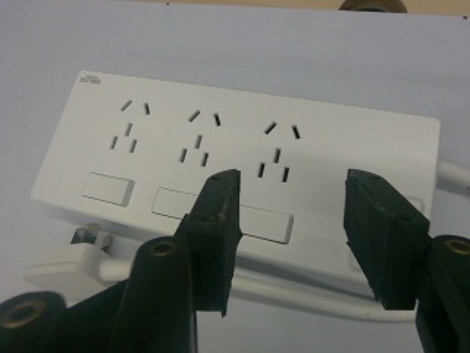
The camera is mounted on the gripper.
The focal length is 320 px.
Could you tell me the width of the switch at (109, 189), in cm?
1.3 centimetres
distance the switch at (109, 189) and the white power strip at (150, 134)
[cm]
3.7 centimetres
